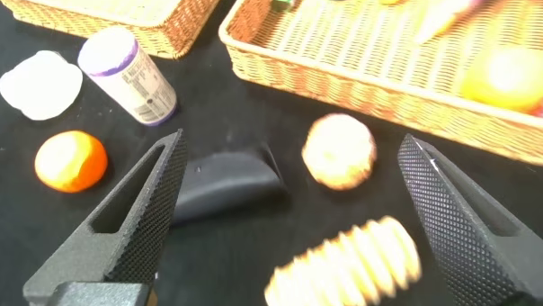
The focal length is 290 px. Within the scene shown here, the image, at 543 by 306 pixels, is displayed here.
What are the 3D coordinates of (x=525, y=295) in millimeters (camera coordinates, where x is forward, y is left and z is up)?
(60, -53, -30)

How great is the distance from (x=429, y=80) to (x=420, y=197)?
309 mm

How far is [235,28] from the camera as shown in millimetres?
377

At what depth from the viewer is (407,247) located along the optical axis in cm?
25.8

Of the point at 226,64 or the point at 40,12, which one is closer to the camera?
the point at 226,64

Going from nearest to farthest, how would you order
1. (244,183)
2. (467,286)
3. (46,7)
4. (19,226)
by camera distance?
(467,286) → (244,183) → (19,226) → (46,7)

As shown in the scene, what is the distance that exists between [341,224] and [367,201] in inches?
1.51

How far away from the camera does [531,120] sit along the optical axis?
0.257 metres

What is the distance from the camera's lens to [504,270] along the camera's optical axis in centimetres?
6.5

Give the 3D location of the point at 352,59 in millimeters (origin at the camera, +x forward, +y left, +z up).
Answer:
(387, -108, 123)

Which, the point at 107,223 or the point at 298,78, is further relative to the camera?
the point at 298,78

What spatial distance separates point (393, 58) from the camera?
37.8 centimetres

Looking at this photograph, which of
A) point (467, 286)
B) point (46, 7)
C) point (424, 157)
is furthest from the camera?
point (46, 7)

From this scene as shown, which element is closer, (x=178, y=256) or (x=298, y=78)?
(x=178, y=256)

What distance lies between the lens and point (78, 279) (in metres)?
0.065

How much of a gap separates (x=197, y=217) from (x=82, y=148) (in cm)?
16.8

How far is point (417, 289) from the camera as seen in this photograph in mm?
271

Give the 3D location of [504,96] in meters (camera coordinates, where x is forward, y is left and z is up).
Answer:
(0.272, -0.219, 0.053)

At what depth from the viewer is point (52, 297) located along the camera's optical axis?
61 mm

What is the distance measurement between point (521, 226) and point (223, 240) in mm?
286

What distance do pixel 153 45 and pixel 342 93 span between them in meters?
0.283

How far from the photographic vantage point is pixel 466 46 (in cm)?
36.9

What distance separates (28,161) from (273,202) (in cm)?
35.7
